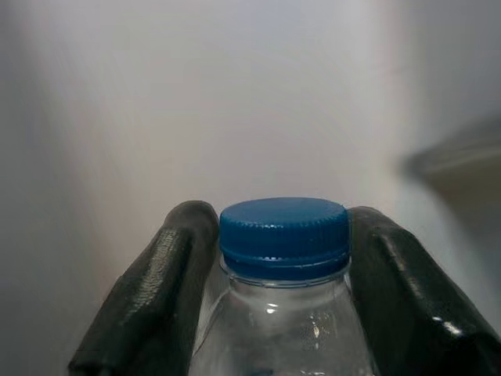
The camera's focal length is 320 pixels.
- What width must the gripper clear to close on the blue cap in cm?
= 3.1
- depth from camera for the blue cap
I need it in cm.
= 6.9
